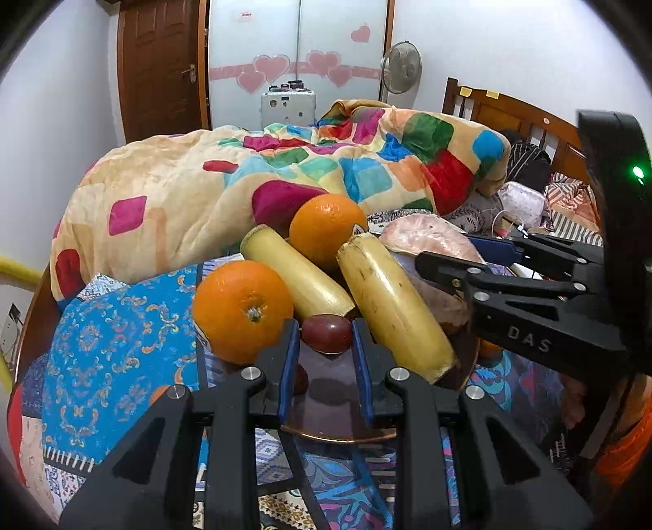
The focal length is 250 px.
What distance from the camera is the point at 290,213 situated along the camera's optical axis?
38.8 cm

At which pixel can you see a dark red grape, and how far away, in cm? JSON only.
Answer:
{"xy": [327, 334], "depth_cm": 11.1}

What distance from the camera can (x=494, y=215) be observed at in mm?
633

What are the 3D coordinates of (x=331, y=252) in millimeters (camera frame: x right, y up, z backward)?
(3, 7, -187)

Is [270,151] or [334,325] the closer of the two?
[334,325]

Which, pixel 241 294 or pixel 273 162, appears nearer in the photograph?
pixel 241 294

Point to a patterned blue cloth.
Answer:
(106, 338)

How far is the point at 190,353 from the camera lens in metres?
0.16

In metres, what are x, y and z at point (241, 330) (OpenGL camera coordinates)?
(-0.044, -0.035, -0.121)

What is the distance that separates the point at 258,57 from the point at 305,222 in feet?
6.36

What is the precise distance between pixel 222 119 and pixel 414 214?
192.8 cm

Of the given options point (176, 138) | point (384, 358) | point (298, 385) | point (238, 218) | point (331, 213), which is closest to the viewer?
point (384, 358)

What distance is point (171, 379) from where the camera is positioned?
141 millimetres

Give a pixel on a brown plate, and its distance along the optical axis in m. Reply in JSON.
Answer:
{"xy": [338, 424], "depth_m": 0.115}

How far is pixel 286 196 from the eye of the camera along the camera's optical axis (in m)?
0.38

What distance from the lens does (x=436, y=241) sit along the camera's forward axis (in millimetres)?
160

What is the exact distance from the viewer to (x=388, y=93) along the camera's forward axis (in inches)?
63.39

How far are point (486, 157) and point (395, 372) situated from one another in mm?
626

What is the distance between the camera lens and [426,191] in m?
0.52

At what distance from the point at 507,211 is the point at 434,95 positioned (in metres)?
1.19
